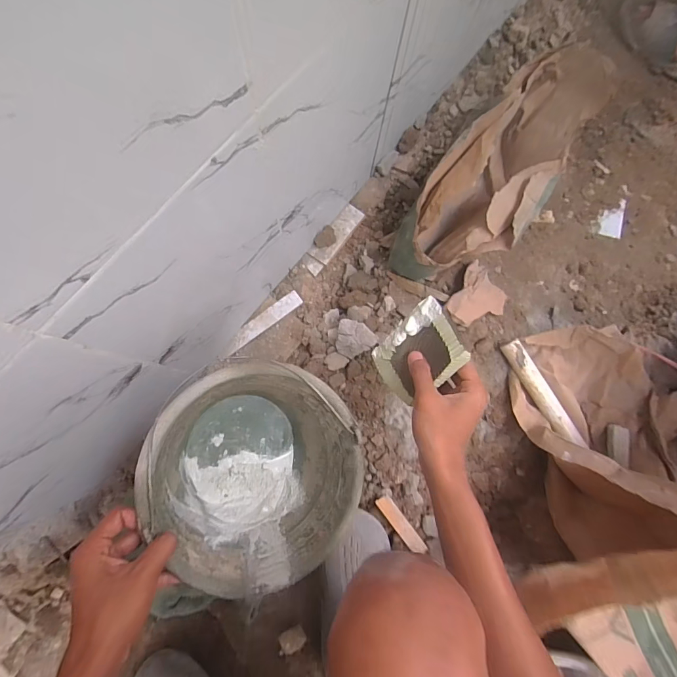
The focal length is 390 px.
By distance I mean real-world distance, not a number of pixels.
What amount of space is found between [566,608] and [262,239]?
579mm

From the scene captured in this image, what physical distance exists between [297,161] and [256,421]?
0.374 metres

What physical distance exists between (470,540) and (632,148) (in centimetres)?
92.3

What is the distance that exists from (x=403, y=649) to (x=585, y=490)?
581 mm

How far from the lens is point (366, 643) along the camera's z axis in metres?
0.229

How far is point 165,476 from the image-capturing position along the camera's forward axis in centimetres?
45.3

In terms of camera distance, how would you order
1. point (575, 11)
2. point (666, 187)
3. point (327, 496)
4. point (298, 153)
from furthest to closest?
point (575, 11)
point (666, 187)
point (327, 496)
point (298, 153)

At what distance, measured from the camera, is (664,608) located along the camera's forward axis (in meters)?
0.453

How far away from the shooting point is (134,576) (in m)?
0.359

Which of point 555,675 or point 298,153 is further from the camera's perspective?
point 298,153

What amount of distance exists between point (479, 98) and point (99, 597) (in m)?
1.035

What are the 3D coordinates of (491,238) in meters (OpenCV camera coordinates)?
(0.248, -0.162, 0.629)

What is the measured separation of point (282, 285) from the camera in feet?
2.432

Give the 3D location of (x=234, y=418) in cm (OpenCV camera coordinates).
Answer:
(-15.7, 12.1, 58.4)

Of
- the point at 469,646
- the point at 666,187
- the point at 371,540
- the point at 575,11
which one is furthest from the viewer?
the point at 575,11

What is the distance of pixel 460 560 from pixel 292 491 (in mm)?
271

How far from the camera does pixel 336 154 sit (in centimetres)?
56.0

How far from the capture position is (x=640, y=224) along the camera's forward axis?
81.5 cm

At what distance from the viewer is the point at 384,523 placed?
2.159 ft

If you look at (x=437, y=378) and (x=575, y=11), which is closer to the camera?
(x=437, y=378)

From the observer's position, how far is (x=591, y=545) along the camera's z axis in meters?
0.611

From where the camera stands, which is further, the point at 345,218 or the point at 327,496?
the point at 345,218

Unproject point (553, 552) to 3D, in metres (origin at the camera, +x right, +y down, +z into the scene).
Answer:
(0.349, 0.345, 0.627)
